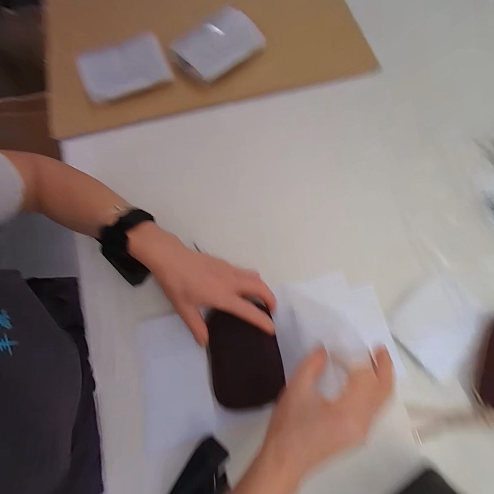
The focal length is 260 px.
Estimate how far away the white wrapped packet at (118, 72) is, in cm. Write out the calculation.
Edge pixels: (81, 82), (164, 54)
Actual span ≈ 15.3 cm
Apparent span = √((164 - 81)² + (82 - 54)²) = 88 px
Depth = focal length × actual span / apparent span = 260 × 15.3 / 88 = 45.2 cm
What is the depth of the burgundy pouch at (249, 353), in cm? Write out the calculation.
Edge pixels: (230, 313), (231, 410)
Actual span ≈ 11.4 cm
Apparent span = √((231 - 230)² + (410 - 313)²) = 97 px
Depth = focal length × actual span / apparent span = 260 × 11.4 / 97 = 30.6 cm
